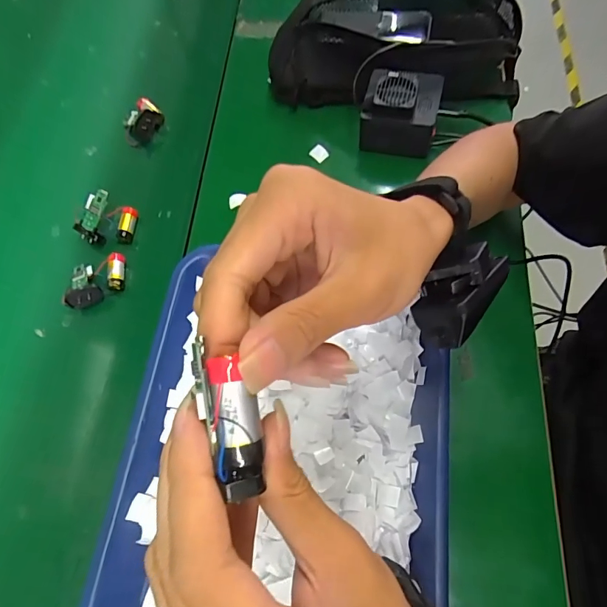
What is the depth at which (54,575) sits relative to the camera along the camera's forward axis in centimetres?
32.2

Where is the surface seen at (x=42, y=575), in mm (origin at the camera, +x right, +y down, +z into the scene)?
(-210, 222, 322)

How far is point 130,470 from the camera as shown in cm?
31.4

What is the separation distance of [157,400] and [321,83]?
0.392 metres

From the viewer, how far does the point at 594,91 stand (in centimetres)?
157.5

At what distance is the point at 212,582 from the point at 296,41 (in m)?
0.514

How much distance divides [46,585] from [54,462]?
3.89 inches

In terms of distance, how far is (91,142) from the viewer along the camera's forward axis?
52.8cm

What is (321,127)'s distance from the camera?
0.539 m

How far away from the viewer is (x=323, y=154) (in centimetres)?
47.6

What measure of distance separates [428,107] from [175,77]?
365 mm

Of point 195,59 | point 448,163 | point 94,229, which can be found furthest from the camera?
point 195,59

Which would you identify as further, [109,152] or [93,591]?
[109,152]

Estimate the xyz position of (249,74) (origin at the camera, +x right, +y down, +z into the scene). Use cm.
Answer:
(-6.8, -29.1, 56.1)

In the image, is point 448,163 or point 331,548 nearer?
point 331,548

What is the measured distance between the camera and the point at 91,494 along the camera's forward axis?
353mm

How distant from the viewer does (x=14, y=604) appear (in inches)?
12.32

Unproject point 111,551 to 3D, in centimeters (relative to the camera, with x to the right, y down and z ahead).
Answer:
(-14.2, 18.7, 29.7)

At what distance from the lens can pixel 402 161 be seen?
1.564 feet

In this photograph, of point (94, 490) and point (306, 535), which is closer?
point (306, 535)

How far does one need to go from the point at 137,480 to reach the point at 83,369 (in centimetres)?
15.4

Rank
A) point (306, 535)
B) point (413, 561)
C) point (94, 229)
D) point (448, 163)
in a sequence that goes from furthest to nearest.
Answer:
point (94, 229) > point (448, 163) > point (413, 561) > point (306, 535)

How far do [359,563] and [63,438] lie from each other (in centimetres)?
35.0
